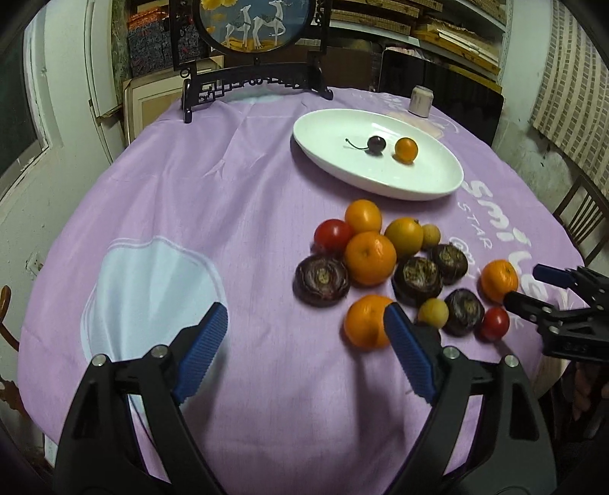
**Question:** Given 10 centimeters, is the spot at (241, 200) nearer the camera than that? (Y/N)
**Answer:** N

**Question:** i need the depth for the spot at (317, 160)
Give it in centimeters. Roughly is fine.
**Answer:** 25 centimeters

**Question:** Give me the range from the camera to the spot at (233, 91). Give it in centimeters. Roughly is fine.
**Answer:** 49 centimeters

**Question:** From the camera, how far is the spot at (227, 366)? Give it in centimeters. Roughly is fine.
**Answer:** 13 centimeters

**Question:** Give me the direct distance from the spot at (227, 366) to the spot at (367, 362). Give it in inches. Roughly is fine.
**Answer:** 4 inches

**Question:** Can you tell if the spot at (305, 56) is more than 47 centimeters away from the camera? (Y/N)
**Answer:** Y

